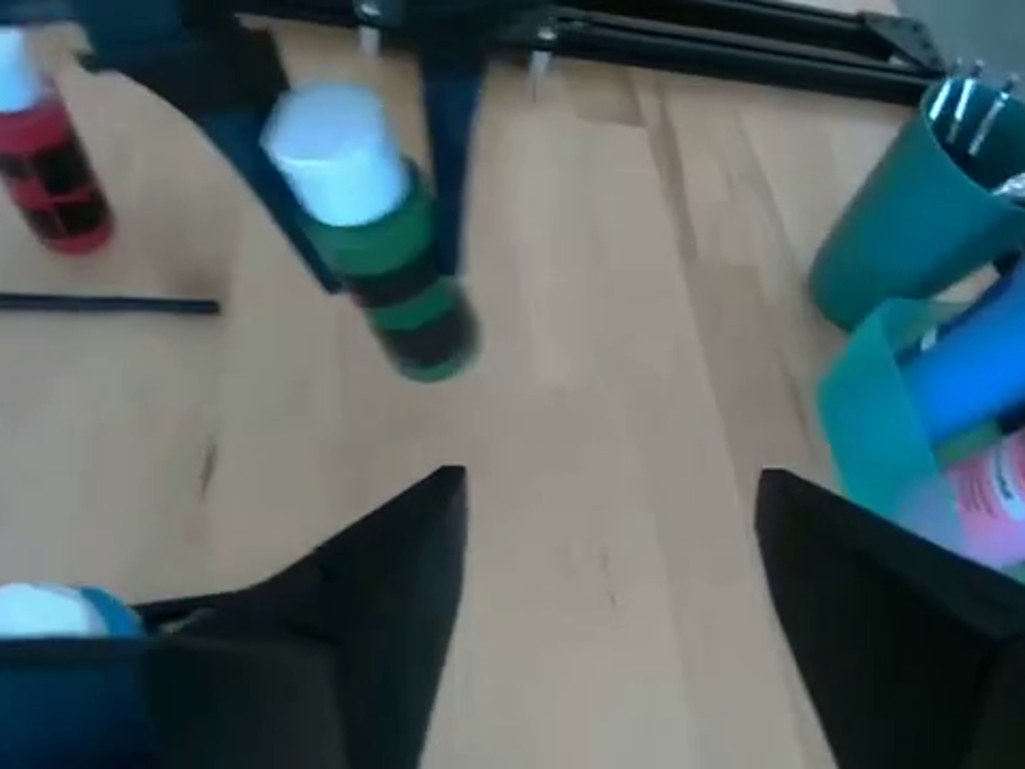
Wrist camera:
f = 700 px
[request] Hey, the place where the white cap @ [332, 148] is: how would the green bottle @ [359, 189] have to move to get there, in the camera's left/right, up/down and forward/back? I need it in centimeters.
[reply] left: 0.4, then up: 0.7, then back: 0.6
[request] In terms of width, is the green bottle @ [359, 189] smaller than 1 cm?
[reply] nope
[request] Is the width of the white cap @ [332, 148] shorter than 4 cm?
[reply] yep
